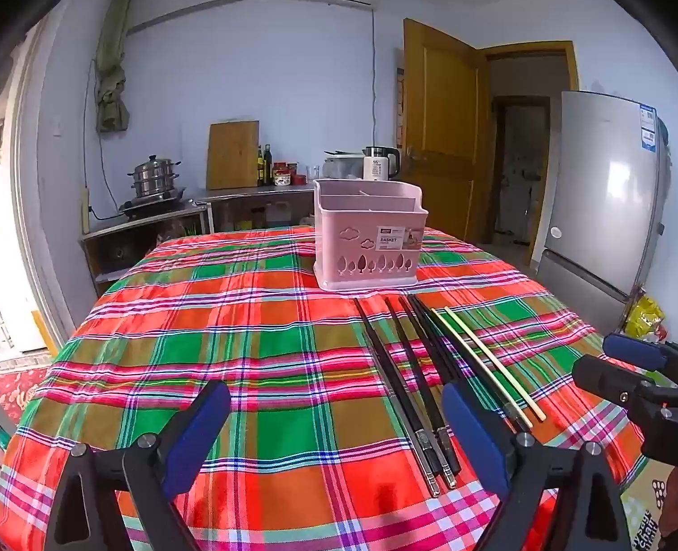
the point at 104,254 distance from viewpoint - 1124 mm
extra depth of the point at 271,195 over the point at 449,395 - 1529 mm
more remote of the point at 440,360 and the point at 138,259 - The point at 138,259
real distance the point at 449,395 to the point at 148,215 - 1441 mm
depth order the point at 243,295 vs the point at 148,215 - farther - The point at 148,215
